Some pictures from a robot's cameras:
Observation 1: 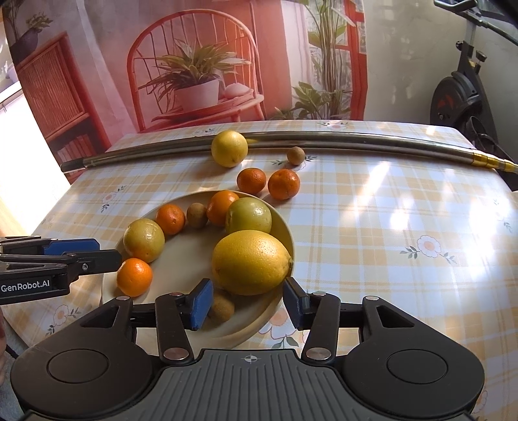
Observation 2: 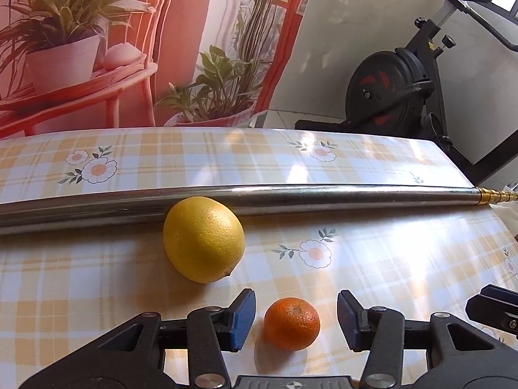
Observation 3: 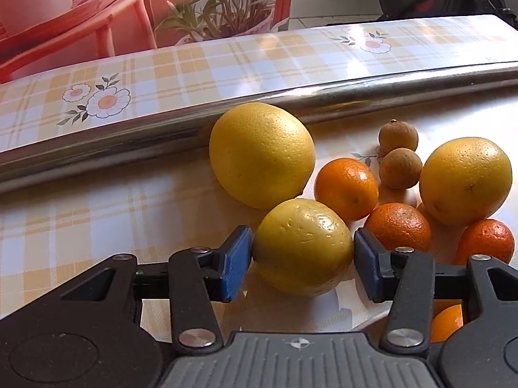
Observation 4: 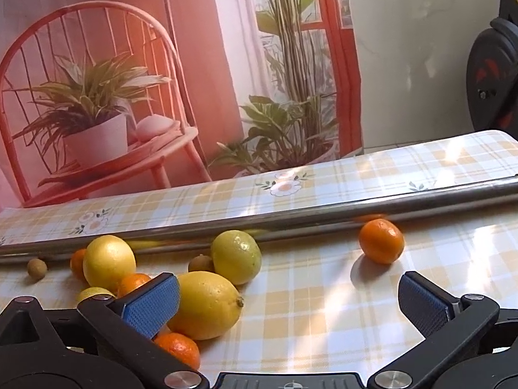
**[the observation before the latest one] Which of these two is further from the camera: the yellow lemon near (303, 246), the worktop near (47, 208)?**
the worktop

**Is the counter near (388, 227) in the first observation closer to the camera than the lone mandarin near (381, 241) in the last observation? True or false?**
true

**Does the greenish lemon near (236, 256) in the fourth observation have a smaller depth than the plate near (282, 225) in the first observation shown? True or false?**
false

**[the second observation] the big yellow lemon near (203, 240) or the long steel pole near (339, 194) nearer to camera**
the big yellow lemon

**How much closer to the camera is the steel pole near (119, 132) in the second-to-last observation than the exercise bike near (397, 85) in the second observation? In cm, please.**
84.1 centimetres

